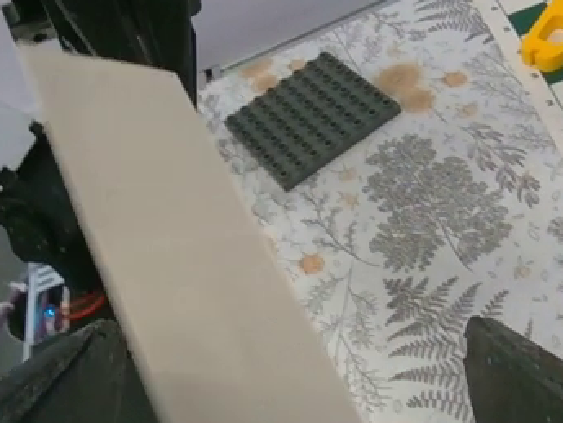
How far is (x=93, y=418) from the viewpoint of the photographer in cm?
12.7

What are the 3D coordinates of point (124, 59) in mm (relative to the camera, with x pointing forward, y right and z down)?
(249, -55, -53)

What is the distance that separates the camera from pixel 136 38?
24.9 centimetres

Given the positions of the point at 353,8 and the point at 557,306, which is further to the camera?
the point at 353,8

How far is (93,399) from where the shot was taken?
127 mm

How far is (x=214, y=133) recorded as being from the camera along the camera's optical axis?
2.335 feet

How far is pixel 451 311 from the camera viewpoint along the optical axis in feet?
1.593

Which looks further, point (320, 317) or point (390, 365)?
point (320, 317)

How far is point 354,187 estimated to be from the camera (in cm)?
59.5

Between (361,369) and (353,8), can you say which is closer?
(361,369)

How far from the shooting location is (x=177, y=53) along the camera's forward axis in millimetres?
255

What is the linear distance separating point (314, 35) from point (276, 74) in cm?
7.6

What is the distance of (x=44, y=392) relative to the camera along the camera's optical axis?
102 mm

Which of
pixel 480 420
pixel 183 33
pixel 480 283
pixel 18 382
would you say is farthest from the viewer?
pixel 480 283

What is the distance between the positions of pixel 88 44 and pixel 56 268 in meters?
0.363

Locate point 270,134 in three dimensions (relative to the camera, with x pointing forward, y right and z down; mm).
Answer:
(667, -11, -71)

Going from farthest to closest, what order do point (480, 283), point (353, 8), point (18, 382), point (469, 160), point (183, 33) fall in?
point (353, 8), point (469, 160), point (480, 283), point (183, 33), point (18, 382)

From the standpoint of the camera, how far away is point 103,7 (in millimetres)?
236

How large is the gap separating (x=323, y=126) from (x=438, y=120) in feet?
0.339

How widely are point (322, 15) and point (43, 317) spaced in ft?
1.549

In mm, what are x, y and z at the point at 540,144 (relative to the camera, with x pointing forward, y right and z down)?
(552, 204, -52)

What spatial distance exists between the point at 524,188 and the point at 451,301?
110mm

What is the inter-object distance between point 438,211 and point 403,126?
0.347 feet
